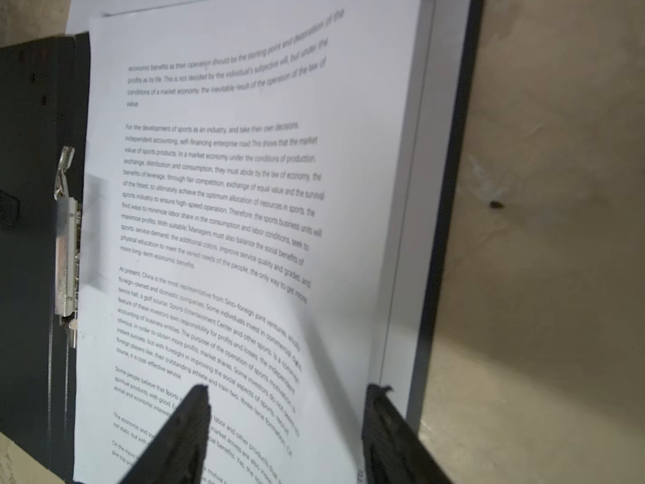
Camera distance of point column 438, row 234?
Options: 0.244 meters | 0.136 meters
0.136 meters
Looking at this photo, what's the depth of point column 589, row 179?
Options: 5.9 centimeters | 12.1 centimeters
12.1 centimeters
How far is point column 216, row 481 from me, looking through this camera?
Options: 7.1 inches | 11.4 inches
7.1 inches
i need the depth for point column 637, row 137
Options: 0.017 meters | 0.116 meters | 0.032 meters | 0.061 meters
0.116 meters
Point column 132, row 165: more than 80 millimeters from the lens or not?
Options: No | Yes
Yes
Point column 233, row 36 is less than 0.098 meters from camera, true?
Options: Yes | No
No
